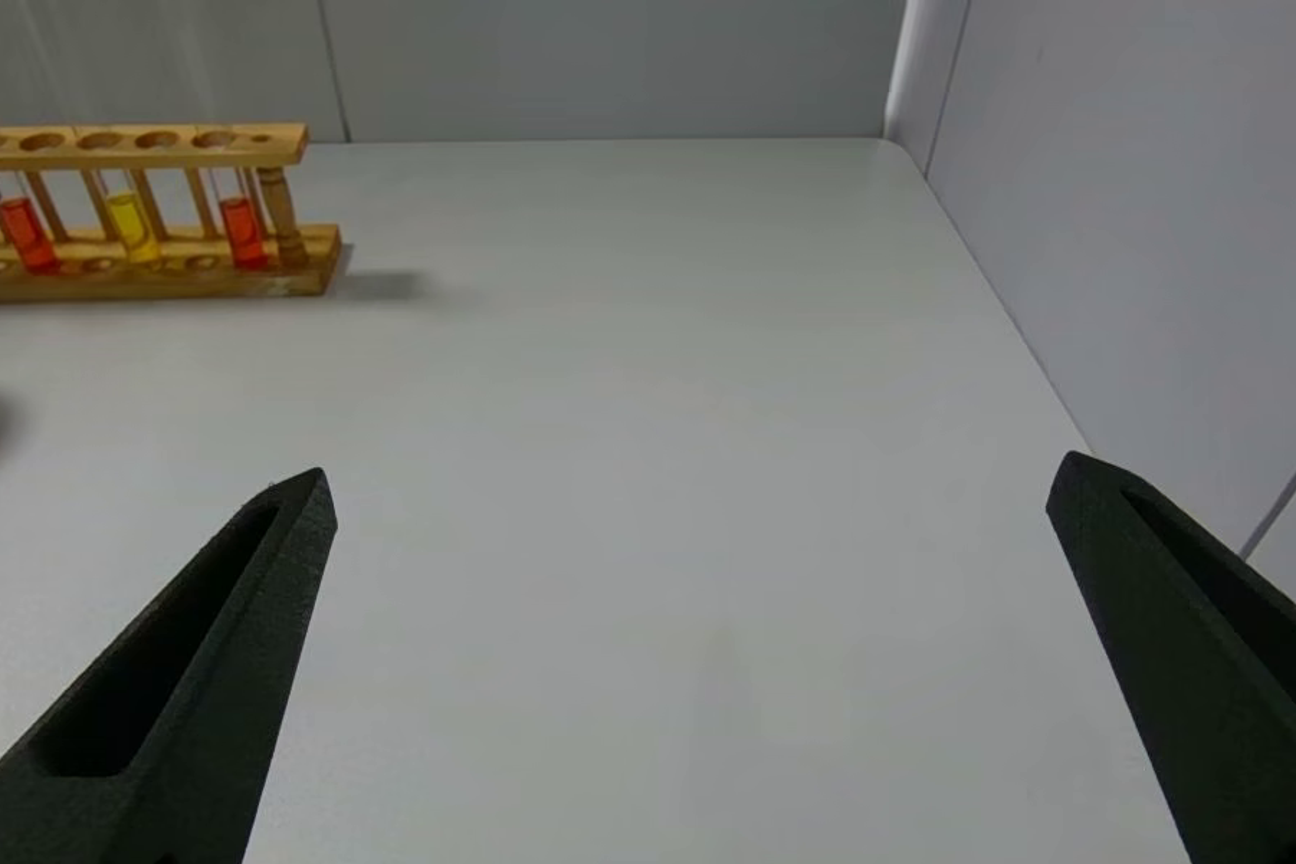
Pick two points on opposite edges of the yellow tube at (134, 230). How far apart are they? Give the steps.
Actual size: about 4.0 cm
Endpoints: (119, 193), (147, 262)
Apparent size = sqrt((147 - 119)^2 + (262 - 193)^2) = 74 px
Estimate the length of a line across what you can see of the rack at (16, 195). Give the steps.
Actual size: about 9.5 cm
Endpoints: (16, 127), (18, 301)
Apparent size = sqrt((18 - 16)^2 + (301 - 127)^2) = 174 px
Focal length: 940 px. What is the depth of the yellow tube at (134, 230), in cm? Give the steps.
Depth = focal length * actual size / apparent size = 940 * 4.0 / 74 = 50.8 cm
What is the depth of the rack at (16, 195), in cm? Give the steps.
Depth = focal length * actual size / apparent size = 940 * 9.5 / 174 = 51.3 cm
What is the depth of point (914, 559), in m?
0.399
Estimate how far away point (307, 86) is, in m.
0.664
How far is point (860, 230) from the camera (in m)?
0.607
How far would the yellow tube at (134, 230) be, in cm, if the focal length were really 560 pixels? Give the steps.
Depth = focal length * actual size / apparent size = 560 * 4.0 / 74 = 30.3 cm
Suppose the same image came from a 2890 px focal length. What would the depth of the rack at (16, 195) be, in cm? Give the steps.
Depth = focal length * actual size / apparent size = 2890 * 9.5 / 174 = 157.8 cm
